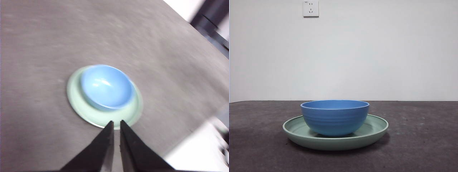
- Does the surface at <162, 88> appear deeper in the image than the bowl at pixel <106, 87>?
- yes
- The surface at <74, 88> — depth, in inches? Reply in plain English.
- The surface at <74, 88> is at a depth of 17.0 in.
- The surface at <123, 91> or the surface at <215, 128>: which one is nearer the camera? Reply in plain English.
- From the camera's viewpoint, the closer of the surface at <123, 91> and the surface at <215, 128> is the surface at <123, 91>.
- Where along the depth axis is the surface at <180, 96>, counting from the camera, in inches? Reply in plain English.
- In camera coordinates, the surface at <180, 96> has a depth of 22.4 in.
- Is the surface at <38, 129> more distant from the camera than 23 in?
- no
